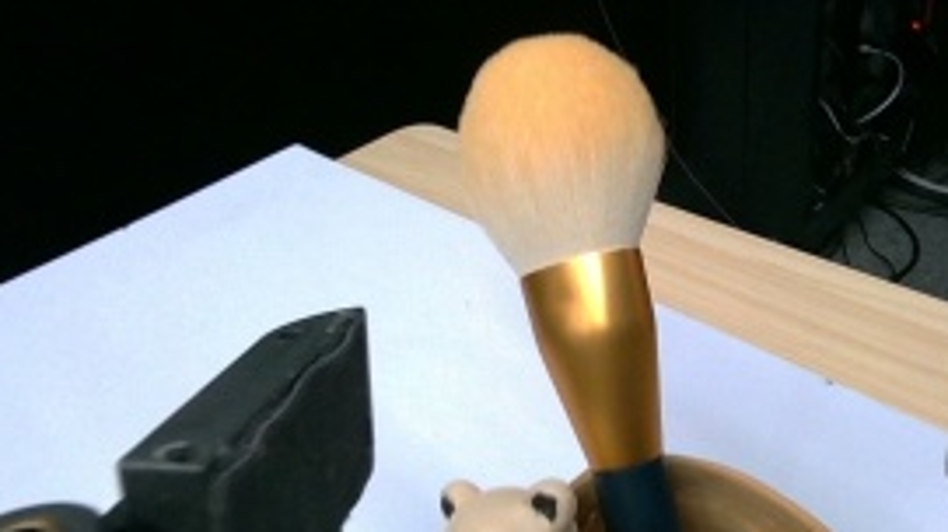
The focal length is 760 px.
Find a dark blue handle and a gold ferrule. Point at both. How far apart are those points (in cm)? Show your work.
Dark blue handle: pixel (634, 502), depth ≈ 16.3 cm
Gold ferrule: pixel (589, 306), depth ≈ 16.3 cm
Offset in the image plane ≈ 4.3 cm
Depth offset = 16.3 − 16.3 = 0.0 cm
Distance = √(offset in the image plane² + depth offset²) = √(4.3² + 0.0²) = 4.3 cm
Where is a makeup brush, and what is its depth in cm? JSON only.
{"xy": [557, 120], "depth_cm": 15.8}
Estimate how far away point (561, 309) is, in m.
0.165
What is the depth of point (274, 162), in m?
0.509
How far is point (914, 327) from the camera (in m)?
0.350
